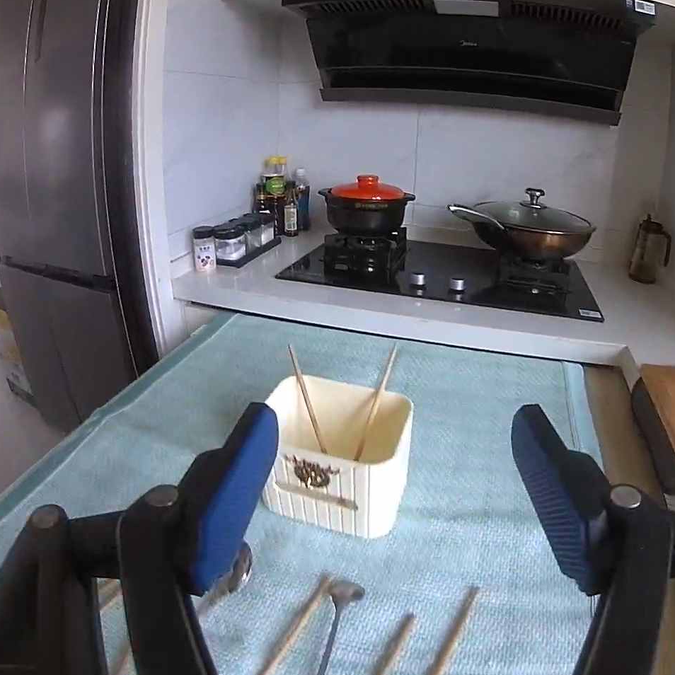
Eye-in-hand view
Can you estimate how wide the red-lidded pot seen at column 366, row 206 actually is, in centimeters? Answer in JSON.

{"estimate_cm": 22.5}

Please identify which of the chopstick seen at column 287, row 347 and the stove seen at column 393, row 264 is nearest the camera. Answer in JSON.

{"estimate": "chopstick"}

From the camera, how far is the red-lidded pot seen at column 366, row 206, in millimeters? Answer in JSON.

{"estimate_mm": 1058}

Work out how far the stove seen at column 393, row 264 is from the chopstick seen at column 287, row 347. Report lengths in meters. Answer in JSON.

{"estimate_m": 0.404}

